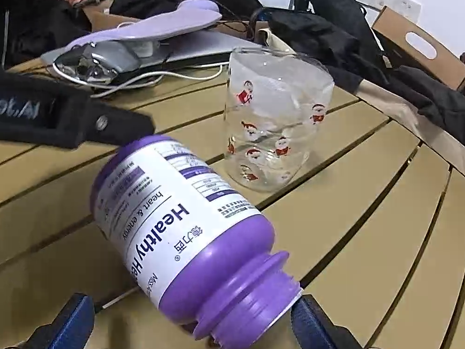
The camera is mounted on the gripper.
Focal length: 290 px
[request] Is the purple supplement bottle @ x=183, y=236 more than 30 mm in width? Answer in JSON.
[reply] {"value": true}
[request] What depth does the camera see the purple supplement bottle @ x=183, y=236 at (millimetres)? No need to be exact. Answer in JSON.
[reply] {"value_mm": 107}
